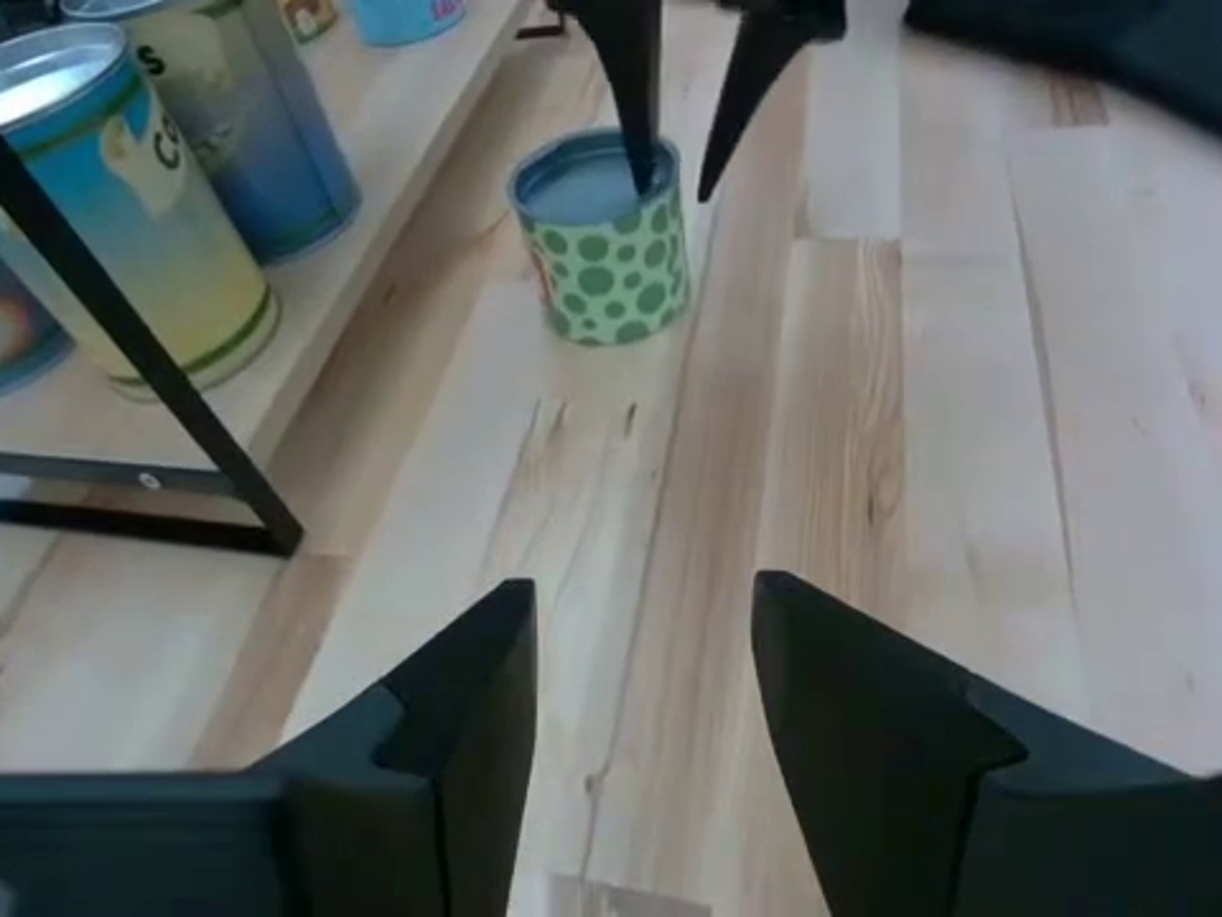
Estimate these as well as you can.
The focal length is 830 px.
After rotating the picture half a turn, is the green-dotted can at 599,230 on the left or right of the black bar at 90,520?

left

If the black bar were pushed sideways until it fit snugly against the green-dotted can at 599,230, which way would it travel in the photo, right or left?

right

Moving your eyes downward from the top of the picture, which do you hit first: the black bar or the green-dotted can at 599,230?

the green-dotted can

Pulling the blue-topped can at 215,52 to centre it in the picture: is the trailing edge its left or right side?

left

